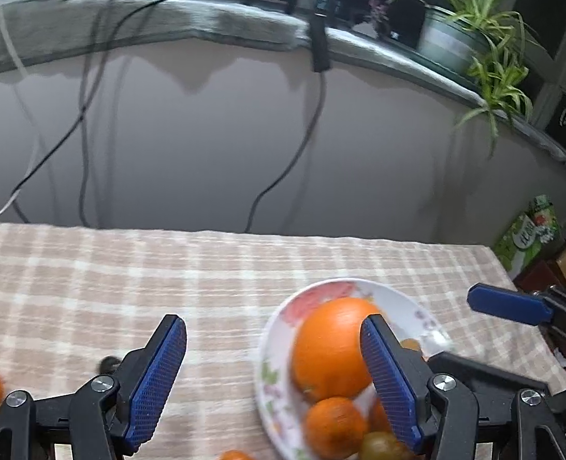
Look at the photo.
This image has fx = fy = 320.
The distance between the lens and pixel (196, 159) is 0.405 meters.
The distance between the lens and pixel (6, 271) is 0.194 meters.
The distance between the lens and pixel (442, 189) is 0.563 meters.
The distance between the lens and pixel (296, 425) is 0.171 meters.
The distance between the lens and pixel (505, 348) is 0.294 meters.
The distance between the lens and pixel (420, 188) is 0.546 meters.
